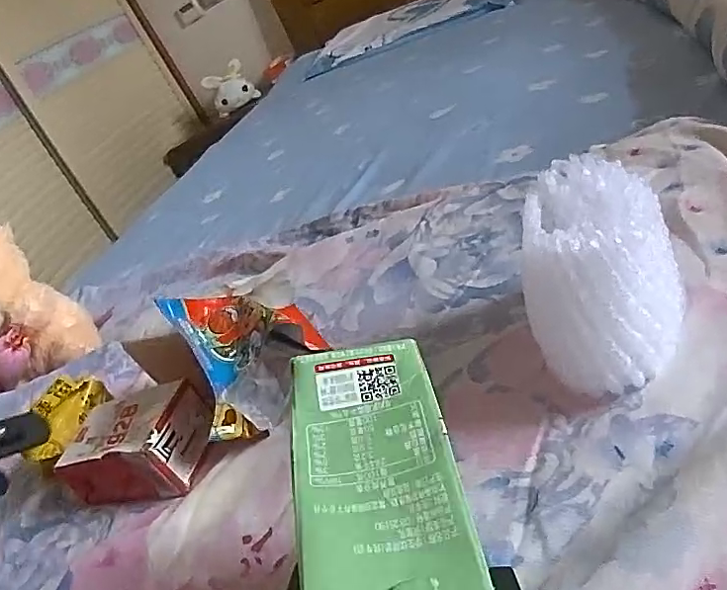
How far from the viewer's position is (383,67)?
1.424m

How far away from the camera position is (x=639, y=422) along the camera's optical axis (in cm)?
17.1

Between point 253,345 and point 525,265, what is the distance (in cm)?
12.0

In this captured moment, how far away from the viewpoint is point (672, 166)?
29.1 cm

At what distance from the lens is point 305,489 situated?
109 mm

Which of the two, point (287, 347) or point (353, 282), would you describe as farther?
point (353, 282)

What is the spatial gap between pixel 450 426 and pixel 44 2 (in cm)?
243.2

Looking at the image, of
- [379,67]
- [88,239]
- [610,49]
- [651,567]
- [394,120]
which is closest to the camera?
[651,567]

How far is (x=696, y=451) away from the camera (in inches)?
5.96

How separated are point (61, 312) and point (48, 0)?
198.5 cm

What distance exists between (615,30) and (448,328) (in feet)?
3.001

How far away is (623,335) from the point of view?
6.82 inches

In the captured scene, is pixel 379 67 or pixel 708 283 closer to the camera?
pixel 708 283

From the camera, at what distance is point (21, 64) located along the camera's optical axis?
178.7 cm

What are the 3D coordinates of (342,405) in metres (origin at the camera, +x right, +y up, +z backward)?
(-0.004, -0.024, -0.129)

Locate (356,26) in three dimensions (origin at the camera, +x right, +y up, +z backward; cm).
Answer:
(-3.5, 96.6, -202.3)

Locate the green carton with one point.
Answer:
[386,518]

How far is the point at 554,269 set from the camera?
0.586 ft
